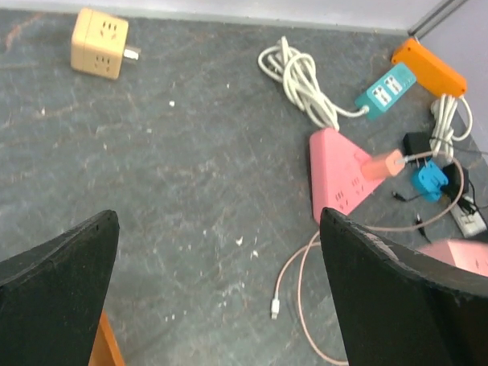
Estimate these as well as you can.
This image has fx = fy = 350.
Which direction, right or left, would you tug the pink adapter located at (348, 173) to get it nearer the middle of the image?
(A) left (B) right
(A)
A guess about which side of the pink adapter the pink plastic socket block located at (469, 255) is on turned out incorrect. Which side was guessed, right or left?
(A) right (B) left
(B)
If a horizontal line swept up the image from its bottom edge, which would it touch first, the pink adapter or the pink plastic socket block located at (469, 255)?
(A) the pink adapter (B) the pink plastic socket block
(B)
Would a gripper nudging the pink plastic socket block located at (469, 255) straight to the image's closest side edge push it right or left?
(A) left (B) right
(B)
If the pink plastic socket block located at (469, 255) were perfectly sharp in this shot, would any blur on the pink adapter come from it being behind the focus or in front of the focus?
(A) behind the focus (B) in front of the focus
(A)
